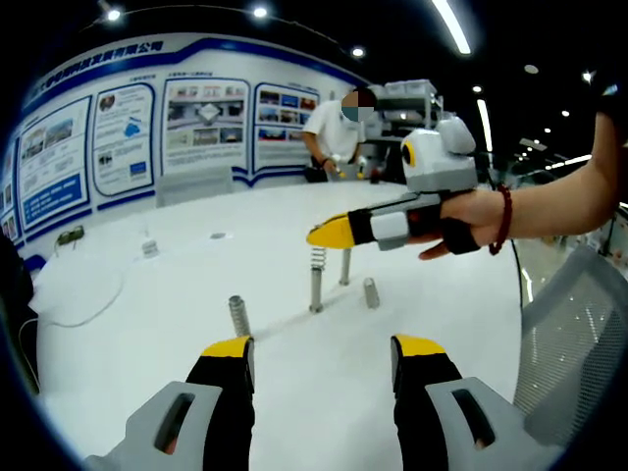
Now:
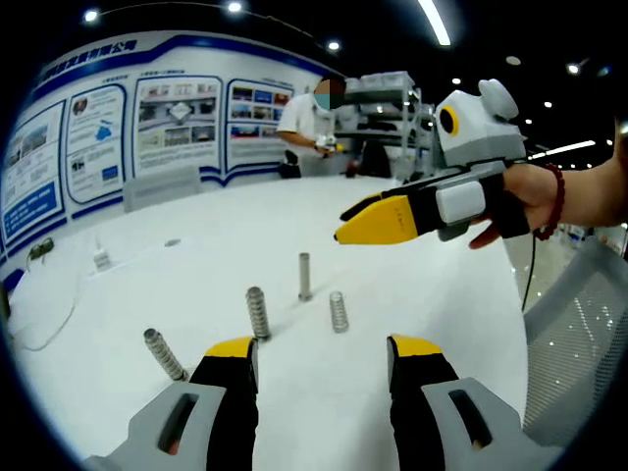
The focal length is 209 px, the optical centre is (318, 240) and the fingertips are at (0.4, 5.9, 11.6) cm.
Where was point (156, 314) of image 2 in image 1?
[201, 303]
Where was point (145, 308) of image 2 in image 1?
[191, 297]
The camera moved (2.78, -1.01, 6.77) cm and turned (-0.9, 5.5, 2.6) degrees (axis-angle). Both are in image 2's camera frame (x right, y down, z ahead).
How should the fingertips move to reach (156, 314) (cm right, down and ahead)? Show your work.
Same point in image 1: (201, 303)
Lens distortion: too large to triangulate
Depth by eye ~ 18.3 cm
Right of the camera ~ -19.6 cm
Down from the camera ~ 8.9 cm
Offset = (right, down, depth) - fingertips = (-19.6, 8.9, 18.3) - (0.4, 5.9, 11.6) = (-20.0, 3.0, 6.7) cm
Between the fingers? no
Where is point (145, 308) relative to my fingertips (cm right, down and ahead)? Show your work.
Same point in image 1: (191, 297)
Lens distortion: too large to triangulate
Depth by eye ~ 18.6 cm
Right of the camera ~ -22.0 cm
Down from the camera ~ 8.6 cm
Offset = (right, down, depth) - fingertips = (-22.0, 8.6, 18.6) - (0.4, 5.9, 11.6) = (-22.4, 2.7, 7.0) cm
Between the fingers? no
